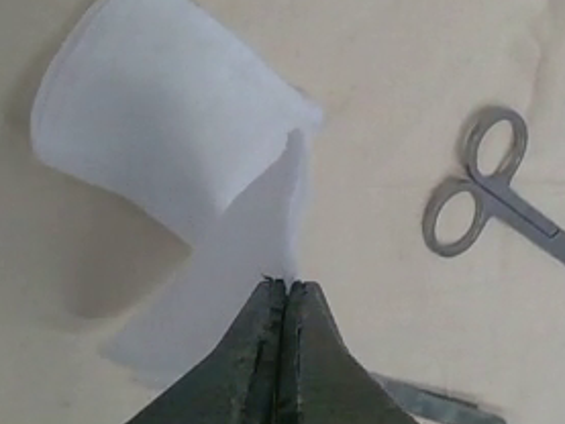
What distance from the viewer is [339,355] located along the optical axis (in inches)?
4.19

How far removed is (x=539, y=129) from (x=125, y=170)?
14.9 cm

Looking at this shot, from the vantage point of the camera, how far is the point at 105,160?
0.617 ft

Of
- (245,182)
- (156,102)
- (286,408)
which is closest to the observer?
(286,408)

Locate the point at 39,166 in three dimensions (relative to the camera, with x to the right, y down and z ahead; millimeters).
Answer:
(-54, -11, 182)

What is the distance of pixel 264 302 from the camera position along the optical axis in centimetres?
13.1

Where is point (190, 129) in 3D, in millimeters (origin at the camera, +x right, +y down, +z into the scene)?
(-22, -20, 195)

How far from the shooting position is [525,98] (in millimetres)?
259

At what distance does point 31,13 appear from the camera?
0.168m

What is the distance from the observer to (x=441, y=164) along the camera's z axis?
25.0 centimetres

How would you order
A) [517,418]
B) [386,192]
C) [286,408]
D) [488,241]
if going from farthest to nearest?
[517,418] → [488,241] → [386,192] → [286,408]

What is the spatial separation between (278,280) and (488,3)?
13.3 centimetres

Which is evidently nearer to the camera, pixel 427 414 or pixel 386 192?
pixel 386 192

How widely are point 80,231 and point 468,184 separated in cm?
12.7

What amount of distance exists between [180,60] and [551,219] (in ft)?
0.553

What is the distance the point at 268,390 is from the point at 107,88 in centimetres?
10.5

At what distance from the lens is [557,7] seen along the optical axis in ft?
0.821

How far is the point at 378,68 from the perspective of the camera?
222 mm

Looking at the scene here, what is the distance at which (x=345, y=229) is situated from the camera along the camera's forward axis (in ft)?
0.786

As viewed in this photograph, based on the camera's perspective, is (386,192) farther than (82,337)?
Yes

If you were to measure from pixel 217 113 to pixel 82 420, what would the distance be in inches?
3.45

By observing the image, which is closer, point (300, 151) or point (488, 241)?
point (300, 151)

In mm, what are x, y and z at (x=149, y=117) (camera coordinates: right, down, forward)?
(-31, -22, 188)
